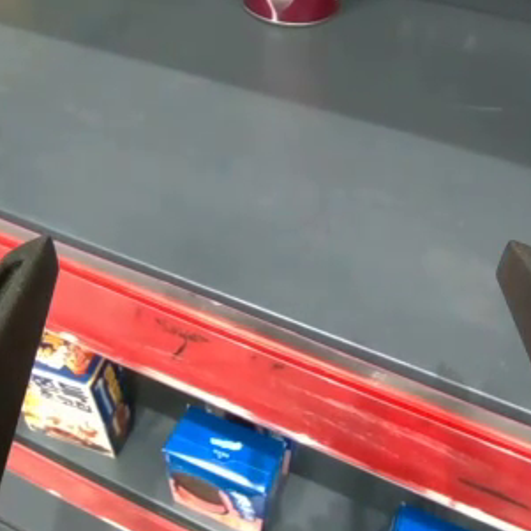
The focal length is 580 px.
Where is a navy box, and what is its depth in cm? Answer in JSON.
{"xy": [221, 457], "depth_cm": 49.4}
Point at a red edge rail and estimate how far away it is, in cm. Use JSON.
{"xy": [80, 493], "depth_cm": 62.0}
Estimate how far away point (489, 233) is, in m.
0.27
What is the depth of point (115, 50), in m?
0.36
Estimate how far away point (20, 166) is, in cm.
29.9
